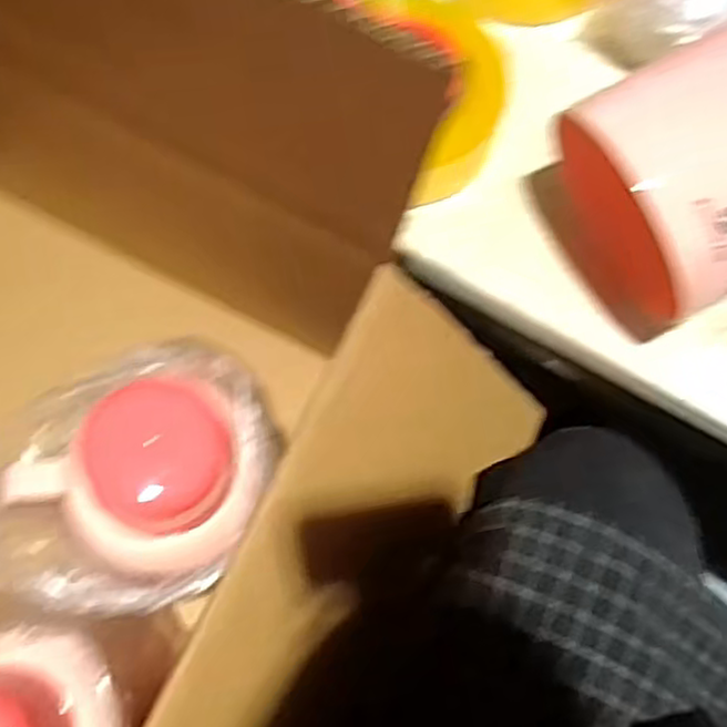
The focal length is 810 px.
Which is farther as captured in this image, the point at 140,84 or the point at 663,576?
the point at 140,84

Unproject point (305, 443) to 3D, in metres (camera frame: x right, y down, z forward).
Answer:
(-0.031, 0.044, 0.457)

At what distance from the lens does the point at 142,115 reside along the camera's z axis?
481mm

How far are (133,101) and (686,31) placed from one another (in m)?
0.335

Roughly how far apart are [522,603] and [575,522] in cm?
4.8

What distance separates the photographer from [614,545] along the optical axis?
40.6 centimetres

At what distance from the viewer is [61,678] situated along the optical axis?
1.593ft

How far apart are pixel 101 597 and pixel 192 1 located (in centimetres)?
34.8

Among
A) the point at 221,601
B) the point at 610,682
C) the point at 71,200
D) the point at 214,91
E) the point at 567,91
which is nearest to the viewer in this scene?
the point at 610,682

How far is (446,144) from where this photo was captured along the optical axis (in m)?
0.500

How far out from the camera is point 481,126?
19.55 inches

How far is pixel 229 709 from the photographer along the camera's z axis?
0.441 meters

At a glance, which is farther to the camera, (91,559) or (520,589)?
(91,559)

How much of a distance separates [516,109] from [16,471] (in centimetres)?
42.1

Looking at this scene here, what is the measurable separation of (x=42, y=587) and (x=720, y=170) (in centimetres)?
45.2

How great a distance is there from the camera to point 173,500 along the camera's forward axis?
1.477 ft

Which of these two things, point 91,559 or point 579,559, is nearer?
point 579,559

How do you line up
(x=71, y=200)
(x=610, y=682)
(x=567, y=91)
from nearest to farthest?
(x=610, y=682) → (x=567, y=91) → (x=71, y=200)

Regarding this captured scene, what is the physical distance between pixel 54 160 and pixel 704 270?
584 millimetres

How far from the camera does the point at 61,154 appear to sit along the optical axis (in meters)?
0.755

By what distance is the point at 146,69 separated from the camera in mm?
472

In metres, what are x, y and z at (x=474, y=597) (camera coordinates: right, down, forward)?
(0.057, 0.119, 0.421)

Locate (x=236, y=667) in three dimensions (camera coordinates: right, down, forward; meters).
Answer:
(-0.065, 0.157, 0.441)
